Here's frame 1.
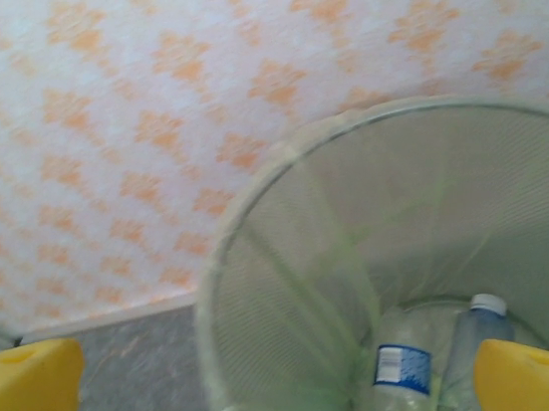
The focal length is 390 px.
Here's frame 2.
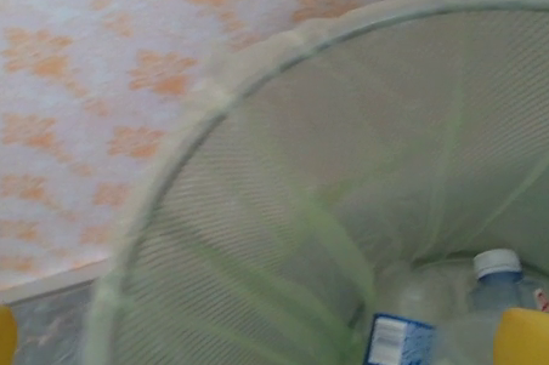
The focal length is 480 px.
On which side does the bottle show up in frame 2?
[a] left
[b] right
b
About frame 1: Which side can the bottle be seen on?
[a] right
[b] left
a
